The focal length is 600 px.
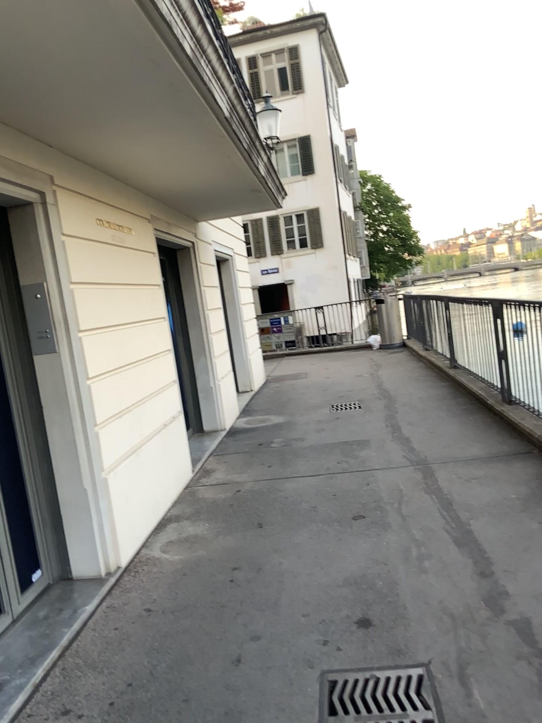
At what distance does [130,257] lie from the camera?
173 inches

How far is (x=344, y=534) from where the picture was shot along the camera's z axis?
11.7 ft

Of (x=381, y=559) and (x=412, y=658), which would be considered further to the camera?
(x=381, y=559)

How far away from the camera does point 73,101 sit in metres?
2.66

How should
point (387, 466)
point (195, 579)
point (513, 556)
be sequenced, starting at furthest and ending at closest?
point (387, 466)
point (195, 579)
point (513, 556)

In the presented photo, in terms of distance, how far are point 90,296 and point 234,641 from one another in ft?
7.00

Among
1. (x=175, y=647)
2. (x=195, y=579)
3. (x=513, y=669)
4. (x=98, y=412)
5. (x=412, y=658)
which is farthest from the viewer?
(x=98, y=412)

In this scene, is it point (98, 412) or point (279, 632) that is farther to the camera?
point (98, 412)

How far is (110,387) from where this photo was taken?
3785 mm

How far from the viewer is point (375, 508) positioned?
3889 mm

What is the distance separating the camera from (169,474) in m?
4.64

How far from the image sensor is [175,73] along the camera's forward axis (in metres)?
2.48

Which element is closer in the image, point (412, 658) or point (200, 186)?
point (412, 658)

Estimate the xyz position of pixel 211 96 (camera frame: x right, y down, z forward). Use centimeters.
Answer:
(-29, -126, 287)

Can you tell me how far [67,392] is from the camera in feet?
10.8

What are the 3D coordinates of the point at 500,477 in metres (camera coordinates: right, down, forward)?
(1.57, 0.81, 4.13)

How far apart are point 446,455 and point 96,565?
2780 mm

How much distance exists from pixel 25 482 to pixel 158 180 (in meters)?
2.41

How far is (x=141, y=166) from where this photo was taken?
3.97m

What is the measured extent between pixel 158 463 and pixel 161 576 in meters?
1.24

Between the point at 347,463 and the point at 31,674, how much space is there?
300cm

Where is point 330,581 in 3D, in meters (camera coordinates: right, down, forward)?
(0.29, 1.11, 3.01)

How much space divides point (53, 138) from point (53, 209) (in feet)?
1.18
